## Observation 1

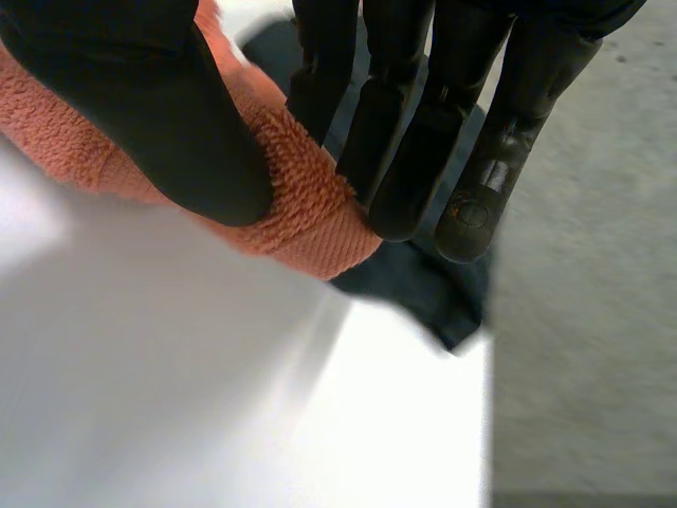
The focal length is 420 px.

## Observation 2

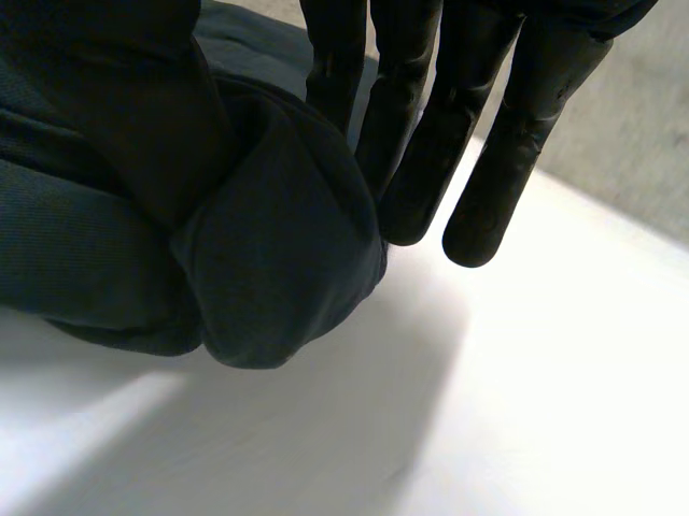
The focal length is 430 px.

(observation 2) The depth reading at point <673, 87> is 48.8 centimetres.
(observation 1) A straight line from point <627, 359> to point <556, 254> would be 27.1 centimetres long.
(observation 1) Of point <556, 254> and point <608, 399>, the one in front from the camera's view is point <556, 254>.
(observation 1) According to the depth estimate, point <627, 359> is 78.1 centimetres from the camera.
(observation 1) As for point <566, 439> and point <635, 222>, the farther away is point <566, 439>.
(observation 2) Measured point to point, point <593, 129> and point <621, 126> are 2.9 centimetres apart.
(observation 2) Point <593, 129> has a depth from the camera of 53.8 centimetres.
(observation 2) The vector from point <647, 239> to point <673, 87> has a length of 17.8 centimetres.
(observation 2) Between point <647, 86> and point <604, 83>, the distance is 4.5 centimetres.
